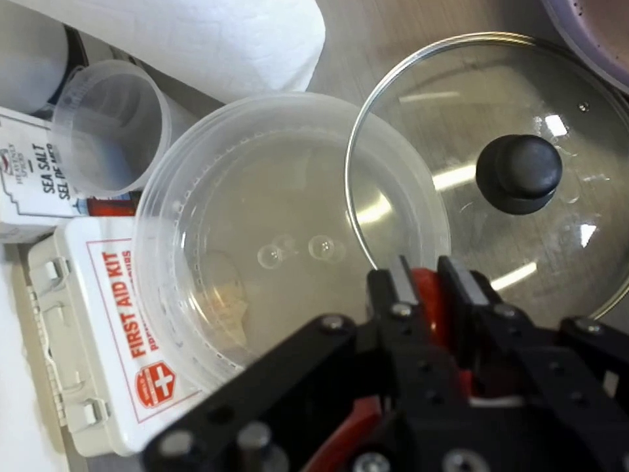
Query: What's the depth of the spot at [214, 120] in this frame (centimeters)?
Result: 41.1 cm
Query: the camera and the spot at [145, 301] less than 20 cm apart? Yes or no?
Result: no
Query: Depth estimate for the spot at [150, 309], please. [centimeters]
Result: 41.1 cm
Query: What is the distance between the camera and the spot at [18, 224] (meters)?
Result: 0.368 m
